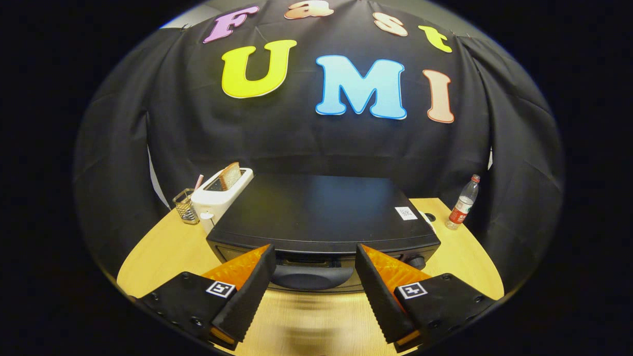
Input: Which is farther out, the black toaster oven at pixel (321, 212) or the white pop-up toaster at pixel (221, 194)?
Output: the white pop-up toaster
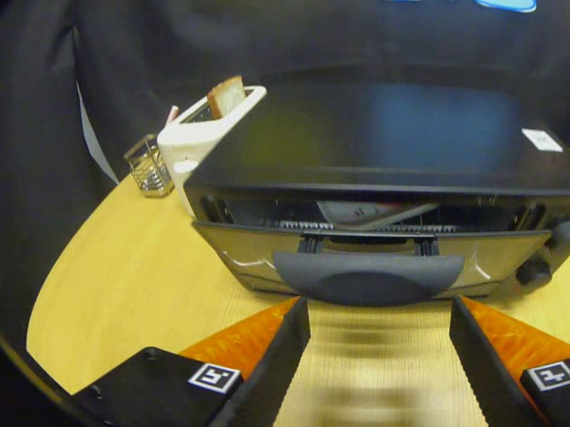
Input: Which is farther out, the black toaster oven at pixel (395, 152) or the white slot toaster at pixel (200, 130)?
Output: the white slot toaster
